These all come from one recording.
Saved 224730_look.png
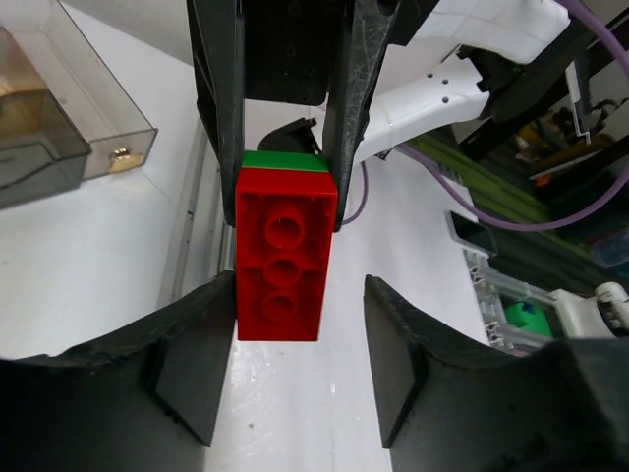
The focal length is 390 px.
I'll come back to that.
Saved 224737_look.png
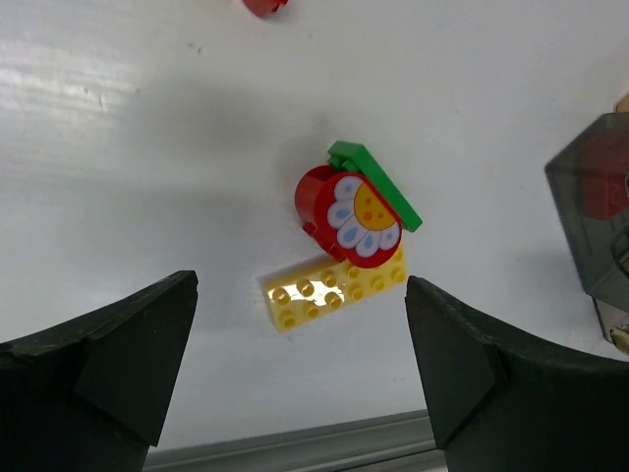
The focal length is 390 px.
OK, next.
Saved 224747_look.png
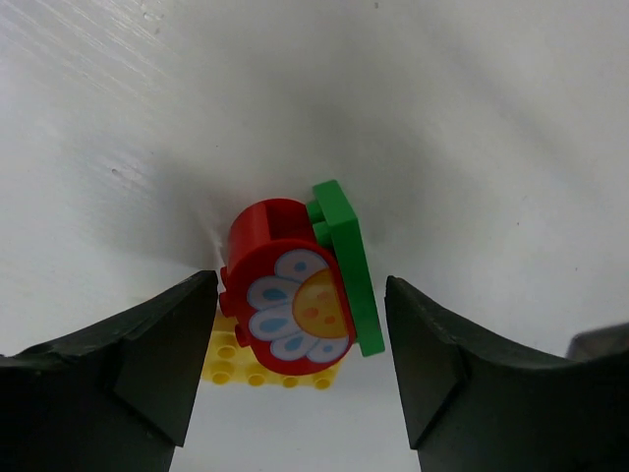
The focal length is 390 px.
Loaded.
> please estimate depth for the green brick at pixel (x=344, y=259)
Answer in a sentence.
I'd estimate 126mm.
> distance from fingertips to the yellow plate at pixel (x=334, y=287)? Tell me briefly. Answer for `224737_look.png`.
My estimate: 100mm.
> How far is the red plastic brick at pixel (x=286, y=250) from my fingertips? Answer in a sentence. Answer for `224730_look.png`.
Distance is 24mm.
